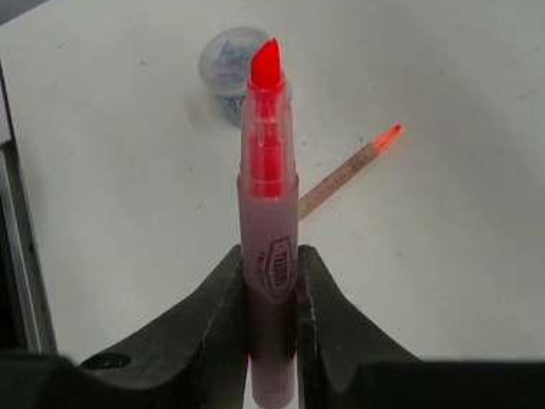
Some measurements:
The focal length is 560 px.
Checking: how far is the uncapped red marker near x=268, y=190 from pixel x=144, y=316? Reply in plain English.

It comes to 12.9 inches.

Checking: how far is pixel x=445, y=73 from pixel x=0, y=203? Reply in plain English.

It comes to 14.9 inches.

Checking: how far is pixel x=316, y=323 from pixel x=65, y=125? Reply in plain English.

It comes to 18.4 inches.

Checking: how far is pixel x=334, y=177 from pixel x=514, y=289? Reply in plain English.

It comes to 5.5 inches.

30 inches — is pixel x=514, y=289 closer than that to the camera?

yes

